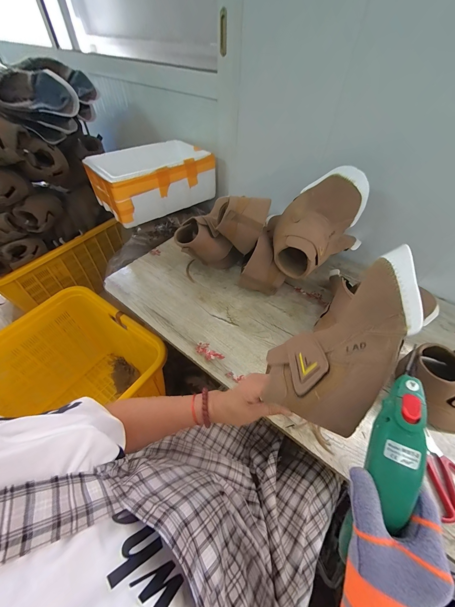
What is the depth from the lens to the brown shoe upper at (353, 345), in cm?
28.7
